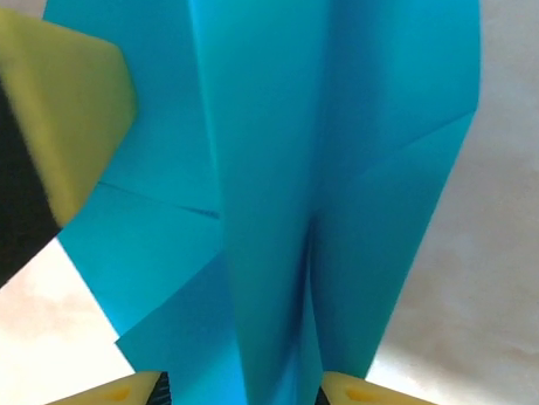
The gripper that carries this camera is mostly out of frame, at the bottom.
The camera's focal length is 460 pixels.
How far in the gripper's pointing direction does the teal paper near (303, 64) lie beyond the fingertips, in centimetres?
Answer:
3.6
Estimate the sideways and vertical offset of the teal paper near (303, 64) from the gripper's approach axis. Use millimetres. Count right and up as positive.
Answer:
14, 59
